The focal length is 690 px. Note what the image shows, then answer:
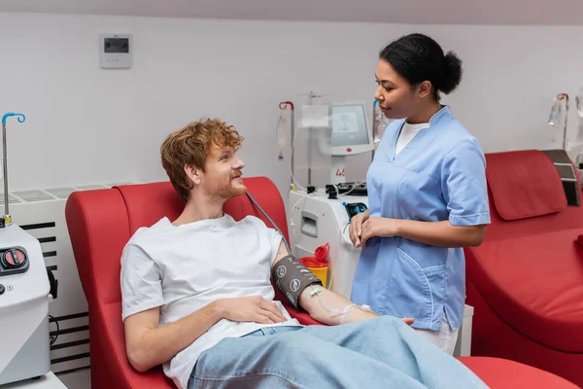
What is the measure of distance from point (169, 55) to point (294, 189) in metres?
0.69

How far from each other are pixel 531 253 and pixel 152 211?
1665mm

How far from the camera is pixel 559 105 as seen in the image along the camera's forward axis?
3.40 metres

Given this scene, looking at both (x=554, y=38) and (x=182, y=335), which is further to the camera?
(x=554, y=38)

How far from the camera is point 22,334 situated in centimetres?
162

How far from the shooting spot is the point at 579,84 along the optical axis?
148 inches

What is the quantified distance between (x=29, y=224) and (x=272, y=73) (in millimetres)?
1136

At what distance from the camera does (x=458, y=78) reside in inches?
76.9

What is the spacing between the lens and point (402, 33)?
3.11 meters

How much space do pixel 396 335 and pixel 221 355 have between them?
42 cm

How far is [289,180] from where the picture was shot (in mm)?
2922

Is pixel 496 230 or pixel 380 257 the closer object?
pixel 380 257

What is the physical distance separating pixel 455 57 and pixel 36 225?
1.37 m

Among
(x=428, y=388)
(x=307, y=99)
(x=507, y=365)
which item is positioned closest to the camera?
(x=428, y=388)

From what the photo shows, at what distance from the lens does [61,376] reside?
2318 mm

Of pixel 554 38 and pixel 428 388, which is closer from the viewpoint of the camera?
pixel 428 388

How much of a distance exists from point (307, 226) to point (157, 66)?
803 millimetres

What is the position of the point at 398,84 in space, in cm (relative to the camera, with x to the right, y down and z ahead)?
(29, -30, 189)

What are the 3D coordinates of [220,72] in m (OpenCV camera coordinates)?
(-0.28, -0.47, 2.67)

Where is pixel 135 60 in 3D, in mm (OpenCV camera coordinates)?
(-560, -480, 2482)

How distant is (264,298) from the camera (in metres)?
1.95

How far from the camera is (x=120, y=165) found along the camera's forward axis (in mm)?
2525

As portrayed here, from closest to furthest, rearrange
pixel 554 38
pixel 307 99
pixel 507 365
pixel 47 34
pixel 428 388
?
1. pixel 428 388
2. pixel 507 365
3. pixel 47 34
4. pixel 307 99
5. pixel 554 38
